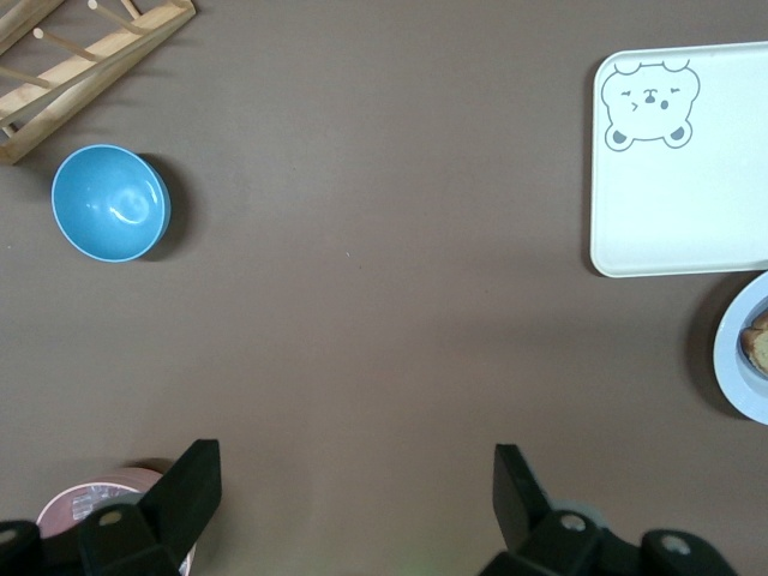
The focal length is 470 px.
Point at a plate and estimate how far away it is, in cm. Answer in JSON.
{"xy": [681, 113], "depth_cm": 55.5}
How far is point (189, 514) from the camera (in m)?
0.128
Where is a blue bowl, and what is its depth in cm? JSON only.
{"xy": [111, 201], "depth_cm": 57.6}
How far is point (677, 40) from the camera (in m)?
0.542
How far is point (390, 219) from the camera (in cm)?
58.8
